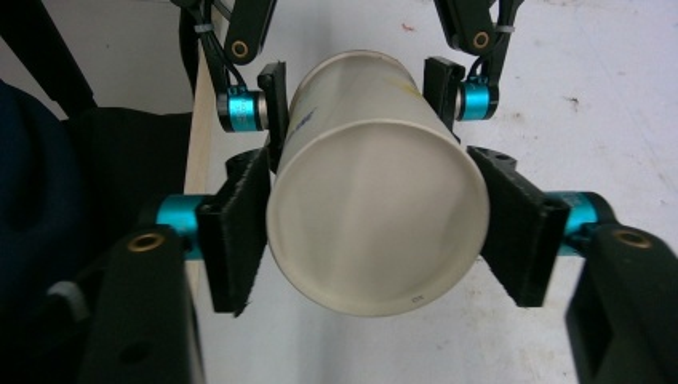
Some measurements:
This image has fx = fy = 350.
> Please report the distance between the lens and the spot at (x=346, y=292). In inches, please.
3.5 inches
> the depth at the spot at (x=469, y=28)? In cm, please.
10.9 centimeters
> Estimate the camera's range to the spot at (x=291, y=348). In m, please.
0.169 meters
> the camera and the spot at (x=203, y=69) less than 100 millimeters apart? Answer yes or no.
no
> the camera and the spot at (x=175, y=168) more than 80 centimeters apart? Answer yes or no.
no
